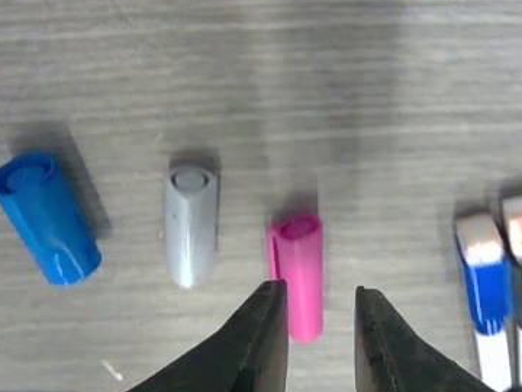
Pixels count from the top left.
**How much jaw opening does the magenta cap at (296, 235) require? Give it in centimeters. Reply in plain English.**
The width of the magenta cap at (296, 235) is 1.3 cm.

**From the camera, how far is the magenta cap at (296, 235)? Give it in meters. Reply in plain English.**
From where the picture was taken, the magenta cap at (296, 235) is about 0.157 m away.

